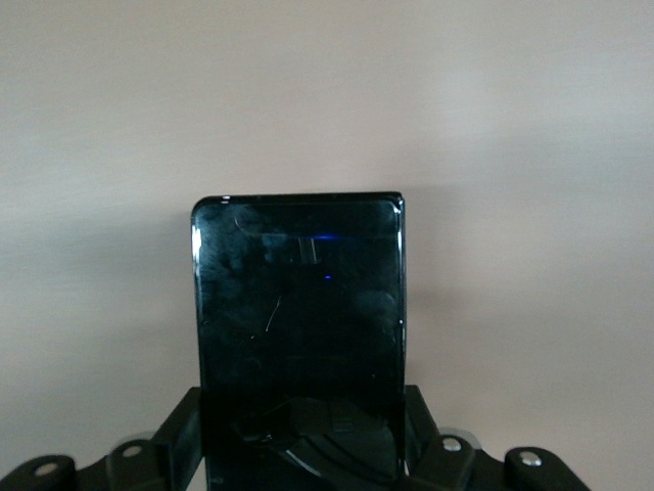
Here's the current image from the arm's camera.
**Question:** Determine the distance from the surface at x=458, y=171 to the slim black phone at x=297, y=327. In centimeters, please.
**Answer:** 9.6 cm

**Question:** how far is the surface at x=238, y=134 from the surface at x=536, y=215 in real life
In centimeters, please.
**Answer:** 13.4 cm

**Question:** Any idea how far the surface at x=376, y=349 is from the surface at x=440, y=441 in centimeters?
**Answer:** 3.4 cm

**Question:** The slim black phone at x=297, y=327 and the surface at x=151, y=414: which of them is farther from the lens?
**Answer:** the surface at x=151, y=414

